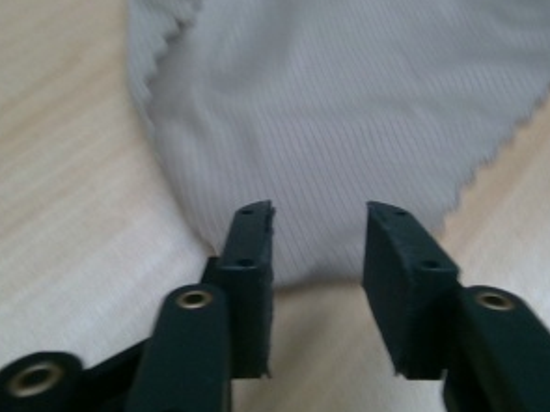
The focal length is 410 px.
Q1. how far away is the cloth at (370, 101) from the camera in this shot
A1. 17.0 cm

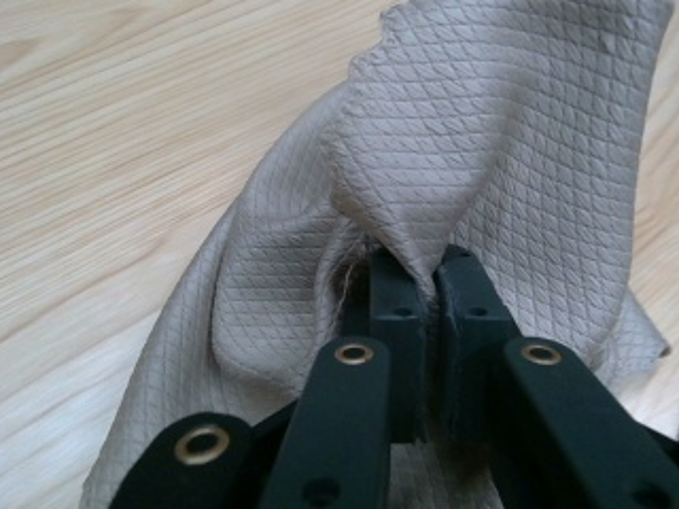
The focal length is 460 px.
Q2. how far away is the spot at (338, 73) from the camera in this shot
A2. 16.3 cm

